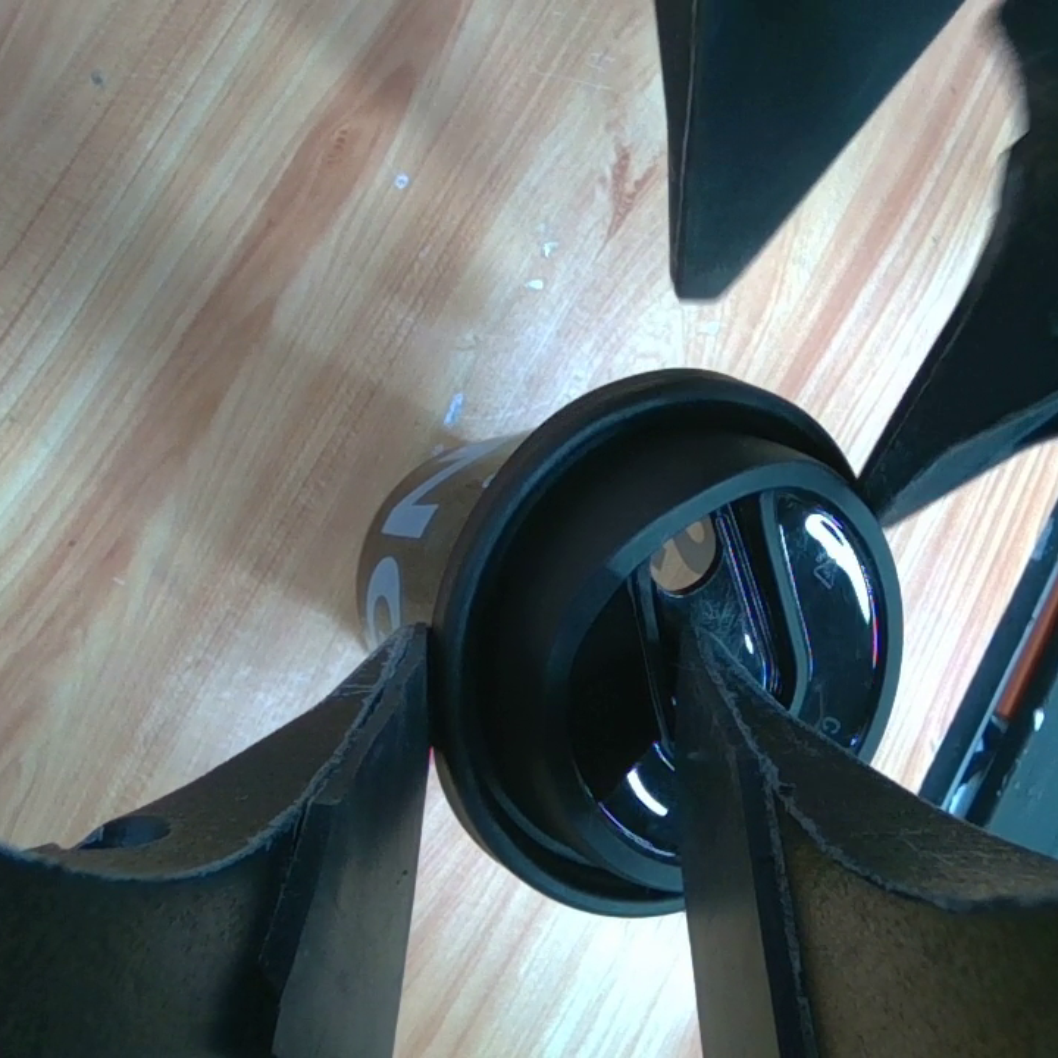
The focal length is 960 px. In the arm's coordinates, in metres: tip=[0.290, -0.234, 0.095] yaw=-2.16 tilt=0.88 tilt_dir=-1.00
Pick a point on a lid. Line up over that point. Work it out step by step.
Lid: pixel (575, 639)
Spot straight below the gripper: (552, 659)
Gap right in the image: about -0.005 m (as if seen from straight overhead; perspective puts the point's pixel right of the landing spot)
Gap up in the image: about 0.007 m
Image right, in the arm's axes = (cos(yaw), sin(yaw)) = (cos(-2.16), sin(-2.16)) = (-0.556, -0.831)
Image up, in the arm's axes = (-sin(yaw), cos(yaw)) = (0.831, -0.556)
Move = gap right * image right + gap up * image up = -0.005 * (-0.556, -0.831) + 0.007 * (0.831, -0.556) = (0.009, 0.000) m
Goal = tip + move = (0.290, -0.234) + (0.009, 0.000) = (0.299, -0.234) m
Length of the move = sqrt(0.009^2 + 0.000^2) = 0.009 m
Lined up already (within 0.02 m)? 0.009 < 0.02, so yes
